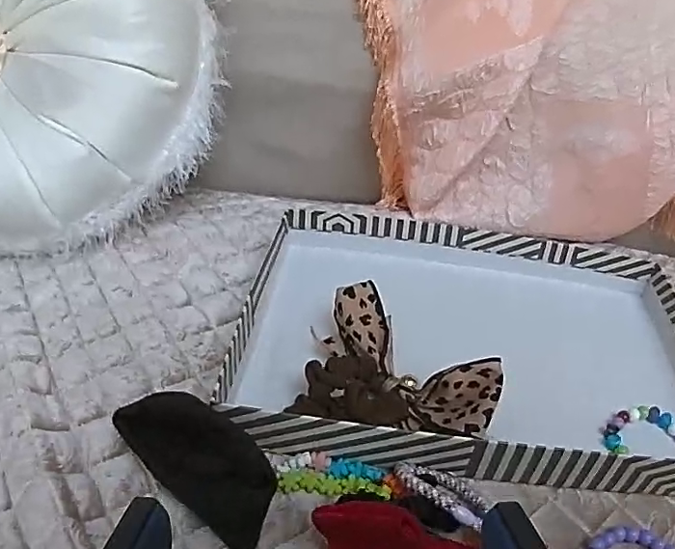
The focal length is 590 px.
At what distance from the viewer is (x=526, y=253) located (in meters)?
0.488

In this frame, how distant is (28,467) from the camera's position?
30.1 cm

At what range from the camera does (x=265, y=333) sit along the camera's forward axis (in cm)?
41.3

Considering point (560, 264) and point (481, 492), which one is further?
point (560, 264)

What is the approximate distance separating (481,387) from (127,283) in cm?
29.8

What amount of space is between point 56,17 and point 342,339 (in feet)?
1.234

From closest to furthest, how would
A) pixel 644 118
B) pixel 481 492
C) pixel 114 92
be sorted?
pixel 481 492 < pixel 114 92 < pixel 644 118

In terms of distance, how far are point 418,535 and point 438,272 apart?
0.283 m

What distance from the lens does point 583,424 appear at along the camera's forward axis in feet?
1.173

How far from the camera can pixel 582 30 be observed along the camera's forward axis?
0.509 metres

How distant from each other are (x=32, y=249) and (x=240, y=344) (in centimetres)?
25.1

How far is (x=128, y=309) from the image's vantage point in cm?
43.8

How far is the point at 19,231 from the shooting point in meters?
0.473

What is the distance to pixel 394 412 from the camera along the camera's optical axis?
0.332 m

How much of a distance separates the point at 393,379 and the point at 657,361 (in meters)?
0.226

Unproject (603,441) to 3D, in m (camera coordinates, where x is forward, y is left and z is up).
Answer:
(0.345, -0.172, -0.102)

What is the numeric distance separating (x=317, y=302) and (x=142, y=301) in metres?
0.137

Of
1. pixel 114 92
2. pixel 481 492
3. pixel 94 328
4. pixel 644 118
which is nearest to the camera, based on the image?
pixel 481 492

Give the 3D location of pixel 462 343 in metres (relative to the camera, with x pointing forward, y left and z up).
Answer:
(0.419, -0.090, -0.048)

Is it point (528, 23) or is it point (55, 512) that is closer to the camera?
point (55, 512)

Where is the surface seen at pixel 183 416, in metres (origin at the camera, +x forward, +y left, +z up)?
(0.301, 0.082, -0.074)

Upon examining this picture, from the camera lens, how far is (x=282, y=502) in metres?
0.302

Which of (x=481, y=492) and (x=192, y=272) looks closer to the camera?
(x=481, y=492)
